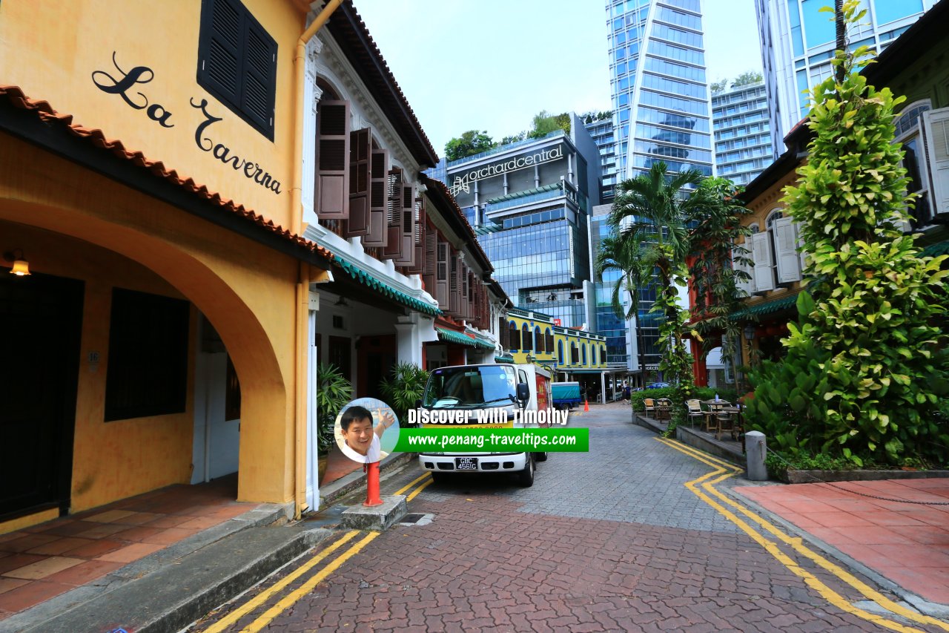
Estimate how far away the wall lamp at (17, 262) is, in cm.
454.3
